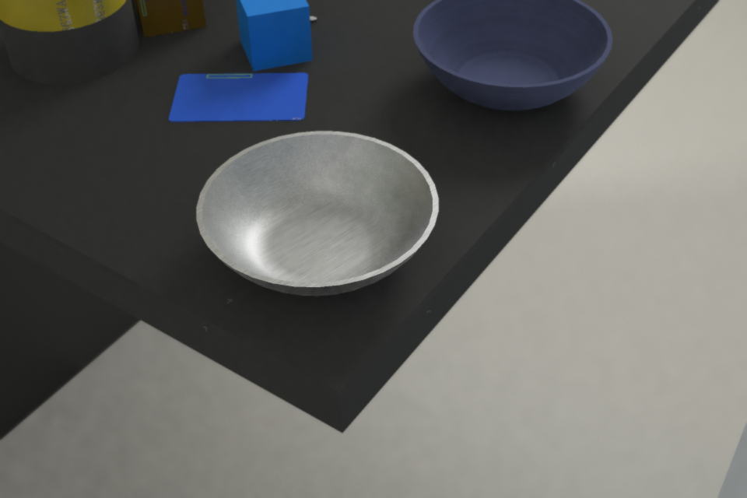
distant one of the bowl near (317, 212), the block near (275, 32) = block
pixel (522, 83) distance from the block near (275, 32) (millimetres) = 166
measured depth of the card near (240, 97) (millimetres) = 652
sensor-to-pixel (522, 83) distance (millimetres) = 654
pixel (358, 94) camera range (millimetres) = 654
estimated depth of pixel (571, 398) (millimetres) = 1617
